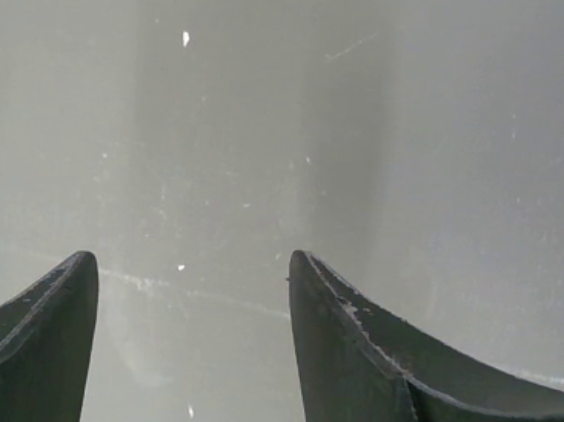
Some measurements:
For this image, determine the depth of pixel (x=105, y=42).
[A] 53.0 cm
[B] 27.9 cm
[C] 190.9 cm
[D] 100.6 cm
B
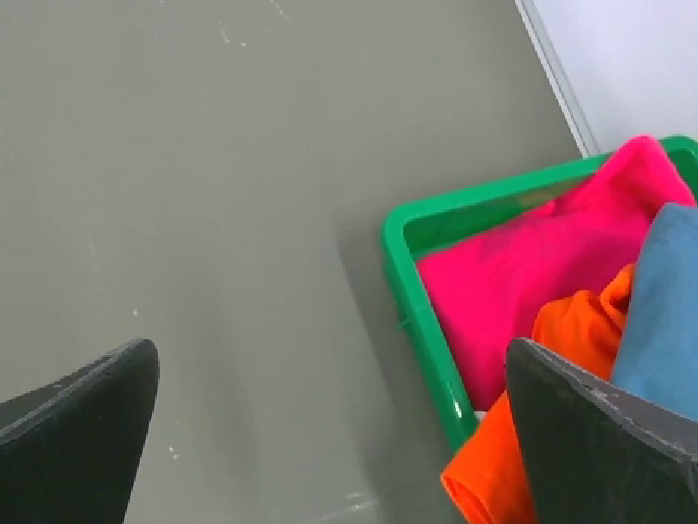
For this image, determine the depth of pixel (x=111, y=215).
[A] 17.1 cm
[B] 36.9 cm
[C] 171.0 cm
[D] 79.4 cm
B
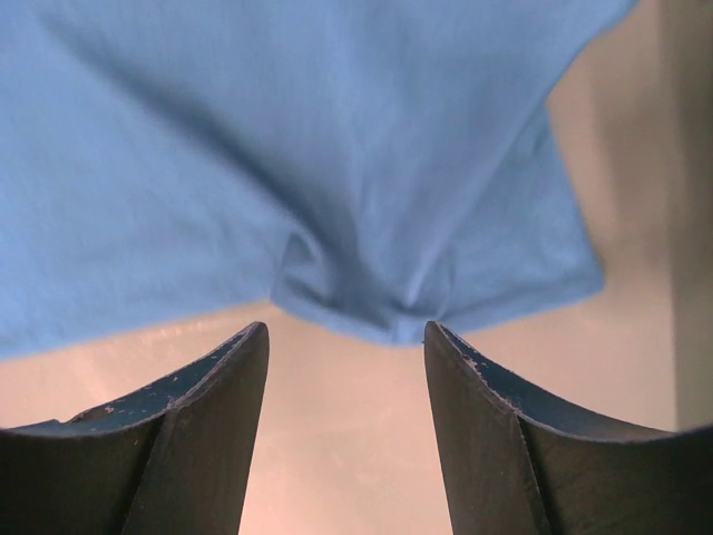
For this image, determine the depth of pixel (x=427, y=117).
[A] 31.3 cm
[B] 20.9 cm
B
